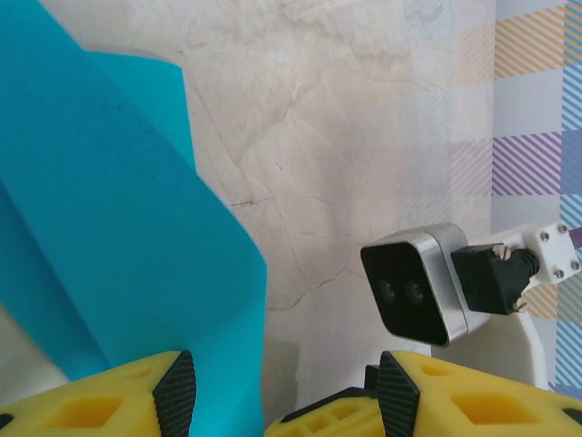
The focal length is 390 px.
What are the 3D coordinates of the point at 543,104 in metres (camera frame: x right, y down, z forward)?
(0.355, -0.160, 0.556)

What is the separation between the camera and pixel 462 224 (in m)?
0.411

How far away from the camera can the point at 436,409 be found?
0.063 meters

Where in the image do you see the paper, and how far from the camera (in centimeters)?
(99,203), 9.6 centimeters

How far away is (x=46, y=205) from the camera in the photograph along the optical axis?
0.290ft

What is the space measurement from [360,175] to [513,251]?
0.103m

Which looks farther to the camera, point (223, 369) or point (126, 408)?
point (223, 369)

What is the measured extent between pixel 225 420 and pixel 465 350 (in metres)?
0.095

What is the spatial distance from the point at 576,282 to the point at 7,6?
642mm

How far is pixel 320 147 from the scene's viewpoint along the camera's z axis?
191 millimetres

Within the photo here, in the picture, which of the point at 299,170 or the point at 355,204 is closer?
the point at 299,170

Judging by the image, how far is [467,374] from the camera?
75 mm

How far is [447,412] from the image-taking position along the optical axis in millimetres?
62

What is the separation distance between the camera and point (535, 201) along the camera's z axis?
22.03 inches

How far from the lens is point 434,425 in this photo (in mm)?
62

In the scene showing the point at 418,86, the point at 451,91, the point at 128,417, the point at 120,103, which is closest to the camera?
the point at 128,417

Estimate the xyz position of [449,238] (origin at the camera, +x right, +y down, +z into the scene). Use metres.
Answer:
(0.057, 0.007, 0.142)

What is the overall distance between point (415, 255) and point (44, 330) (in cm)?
11.6
